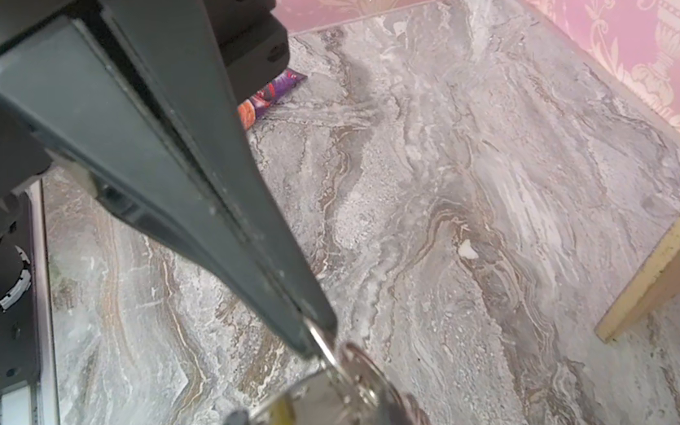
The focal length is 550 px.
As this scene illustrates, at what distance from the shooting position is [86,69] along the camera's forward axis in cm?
10.2

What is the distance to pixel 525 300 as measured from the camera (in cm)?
54.2

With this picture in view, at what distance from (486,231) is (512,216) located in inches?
1.44

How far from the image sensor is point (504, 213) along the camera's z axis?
1.957 feet

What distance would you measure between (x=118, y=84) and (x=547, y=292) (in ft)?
1.681

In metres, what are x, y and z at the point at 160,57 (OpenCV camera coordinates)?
(-0.036, -0.029, 0.106)

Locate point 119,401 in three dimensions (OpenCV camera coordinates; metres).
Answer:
(-0.181, 0.141, 0.466)

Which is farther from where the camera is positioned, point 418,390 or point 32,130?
point 418,390

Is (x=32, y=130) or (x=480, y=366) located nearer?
(x=32, y=130)

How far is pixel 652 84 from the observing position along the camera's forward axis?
715 mm

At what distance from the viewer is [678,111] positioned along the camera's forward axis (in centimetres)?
69.6

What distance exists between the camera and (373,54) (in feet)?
2.433

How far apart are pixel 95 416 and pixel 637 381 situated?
1.473ft

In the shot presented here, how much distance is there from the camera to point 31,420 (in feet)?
1.486

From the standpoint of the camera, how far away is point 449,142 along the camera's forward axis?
0.654m

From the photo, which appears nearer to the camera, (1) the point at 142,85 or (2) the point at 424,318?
(1) the point at 142,85

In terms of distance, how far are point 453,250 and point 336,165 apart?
0.154 meters
